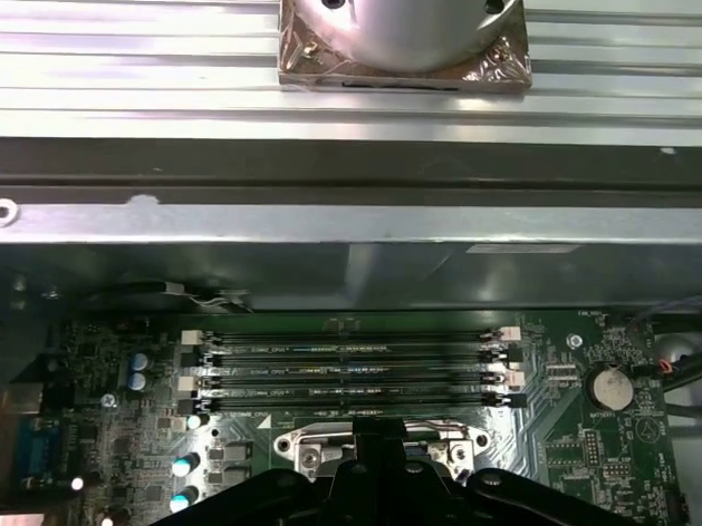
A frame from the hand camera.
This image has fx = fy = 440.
Q1. What's the camera's distance to the surface at (619, 192)? (in mm) Number only.
A1. 80

Q2. Work out how far the surface at (42, 455) is from the camera's viewpoint. (in mm) Number only.
A2. 195

Q3. Compare the depth of the surface at (166, 409) and the surface at (394, 88). Which is farther?
A3. surface at (394, 88)

Q4. How much distance separates the camera from the surface at (155, 79)? (in mm) Number only.
A4. 270

Q5. Is it the case that the surface at (143, 109) is closer to the camera than the surface at (626, 383)?
A5. nope

Q6. Roughly how far is the surface at (166, 409) from the surface at (143, 109) in the actual scene? (in mm) Number only.
A6. 174

Q7. If you stretched a string from the surface at (394, 88) straight to the surface at (619, 192), how long would it be? (in mm) Number only.
A7. 225

